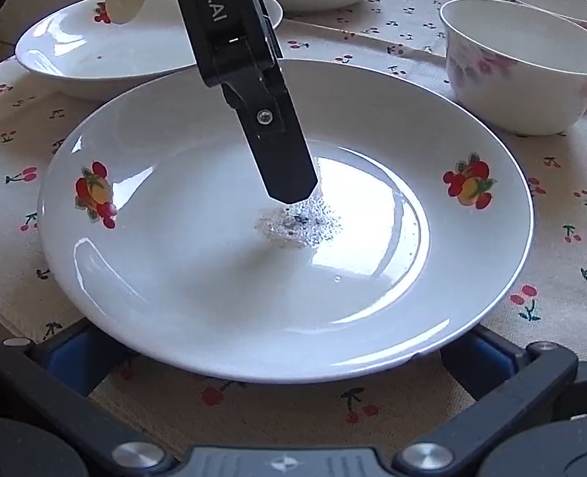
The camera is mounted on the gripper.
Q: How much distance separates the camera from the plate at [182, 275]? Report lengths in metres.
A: 0.155
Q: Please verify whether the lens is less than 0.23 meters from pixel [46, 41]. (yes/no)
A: No.
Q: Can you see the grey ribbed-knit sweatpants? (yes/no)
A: No.
